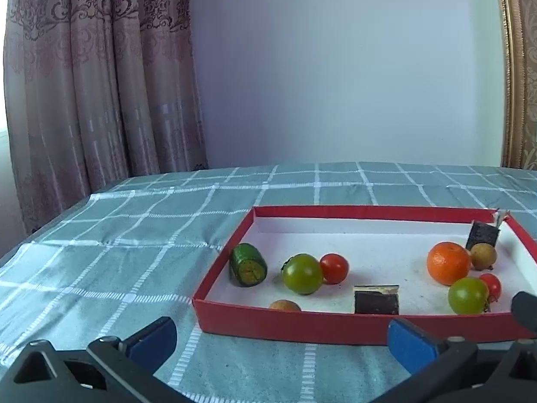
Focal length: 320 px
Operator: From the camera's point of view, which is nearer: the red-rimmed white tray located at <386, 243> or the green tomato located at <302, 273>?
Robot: the green tomato
